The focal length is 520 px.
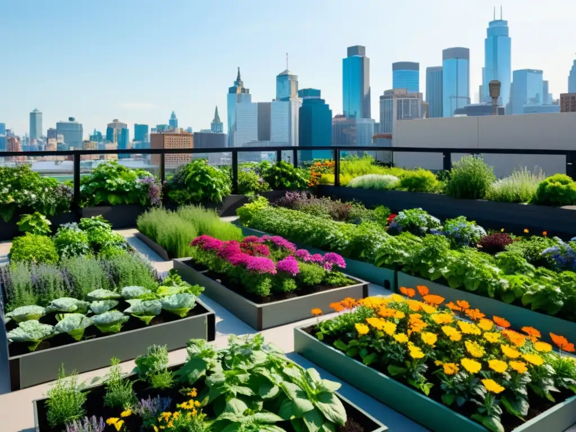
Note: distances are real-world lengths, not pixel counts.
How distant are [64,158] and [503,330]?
24.3 feet

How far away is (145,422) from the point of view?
2.34 meters

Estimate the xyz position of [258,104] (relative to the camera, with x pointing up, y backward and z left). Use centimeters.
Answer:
(1328, -6244, 351)

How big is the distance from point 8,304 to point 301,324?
85.1 inches

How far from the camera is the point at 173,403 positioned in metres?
2.58

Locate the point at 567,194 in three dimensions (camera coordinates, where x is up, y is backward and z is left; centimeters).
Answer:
(26, -646, -344)

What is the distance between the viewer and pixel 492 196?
7238 mm

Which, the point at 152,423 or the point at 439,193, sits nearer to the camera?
the point at 152,423

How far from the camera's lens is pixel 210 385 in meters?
2.49

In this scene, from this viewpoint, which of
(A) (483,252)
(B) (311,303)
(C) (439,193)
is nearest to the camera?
(B) (311,303)

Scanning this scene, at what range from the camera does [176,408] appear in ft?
8.16

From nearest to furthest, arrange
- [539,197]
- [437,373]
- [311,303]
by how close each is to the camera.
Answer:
1. [437,373]
2. [311,303]
3. [539,197]

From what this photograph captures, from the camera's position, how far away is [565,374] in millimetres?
2744

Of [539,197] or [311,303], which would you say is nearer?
[311,303]

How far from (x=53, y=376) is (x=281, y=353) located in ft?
4.64

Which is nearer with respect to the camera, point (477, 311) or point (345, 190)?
point (477, 311)

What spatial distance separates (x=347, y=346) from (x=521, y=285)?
1.58 meters

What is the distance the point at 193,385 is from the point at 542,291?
8.36 feet

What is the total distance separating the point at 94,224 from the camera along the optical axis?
6.11 meters

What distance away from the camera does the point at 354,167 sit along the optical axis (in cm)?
1048

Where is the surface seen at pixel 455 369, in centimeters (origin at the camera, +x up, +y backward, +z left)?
(-74, -254, -81)

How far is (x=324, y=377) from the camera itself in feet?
10.5

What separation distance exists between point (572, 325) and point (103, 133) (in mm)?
58728
